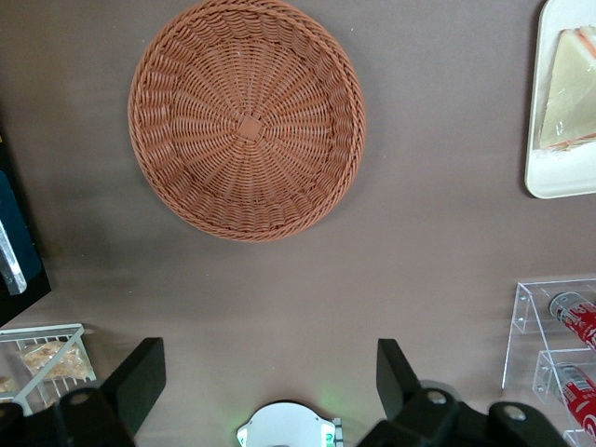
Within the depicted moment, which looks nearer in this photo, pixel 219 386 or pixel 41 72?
pixel 41 72

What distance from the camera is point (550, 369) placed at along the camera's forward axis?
52.9 centimetres

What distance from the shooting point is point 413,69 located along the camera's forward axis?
465 mm

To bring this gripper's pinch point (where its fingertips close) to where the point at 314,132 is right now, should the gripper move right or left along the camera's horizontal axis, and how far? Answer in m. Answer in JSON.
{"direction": "right", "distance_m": 0.030}

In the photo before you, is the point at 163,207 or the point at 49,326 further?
the point at 49,326

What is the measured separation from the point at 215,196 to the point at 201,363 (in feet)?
1.051

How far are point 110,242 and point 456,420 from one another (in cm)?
57.6

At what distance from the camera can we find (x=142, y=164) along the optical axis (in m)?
0.464

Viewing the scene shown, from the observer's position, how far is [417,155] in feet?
1.658

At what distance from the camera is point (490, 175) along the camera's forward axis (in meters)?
0.514

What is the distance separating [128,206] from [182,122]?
0.158 meters

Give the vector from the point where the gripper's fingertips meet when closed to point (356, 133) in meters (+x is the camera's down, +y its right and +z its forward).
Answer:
(-0.167, 0.080, 0.274)

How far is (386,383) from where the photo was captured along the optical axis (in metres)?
0.130

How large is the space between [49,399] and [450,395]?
0.804 metres

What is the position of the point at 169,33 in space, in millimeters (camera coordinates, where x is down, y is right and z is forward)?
(-221, -150, 408)

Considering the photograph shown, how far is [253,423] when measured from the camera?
0.654 metres

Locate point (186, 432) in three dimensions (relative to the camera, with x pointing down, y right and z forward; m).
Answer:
(0.403, -0.225, 0.709)

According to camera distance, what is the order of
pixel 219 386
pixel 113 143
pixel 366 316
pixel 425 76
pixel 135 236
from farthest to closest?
pixel 219 386 → pixel 366 316 → pixel 135 236 → pixel 113 143 → pixel 425 76

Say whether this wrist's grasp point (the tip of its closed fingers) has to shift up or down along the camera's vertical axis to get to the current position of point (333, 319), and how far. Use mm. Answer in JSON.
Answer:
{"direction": "down", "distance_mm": 101}

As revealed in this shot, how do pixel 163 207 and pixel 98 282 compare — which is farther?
pixel 98 282

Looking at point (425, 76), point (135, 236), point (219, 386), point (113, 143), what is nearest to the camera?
point (425, 76)

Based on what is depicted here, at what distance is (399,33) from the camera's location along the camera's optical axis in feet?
1.479

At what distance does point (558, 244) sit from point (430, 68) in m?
0.335

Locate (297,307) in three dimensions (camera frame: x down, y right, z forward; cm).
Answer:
(13.2, -0.5, 59.9)

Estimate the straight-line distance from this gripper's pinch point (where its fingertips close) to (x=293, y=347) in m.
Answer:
0.491

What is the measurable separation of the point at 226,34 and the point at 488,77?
33.9 centimetres

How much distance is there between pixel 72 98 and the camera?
0.485m
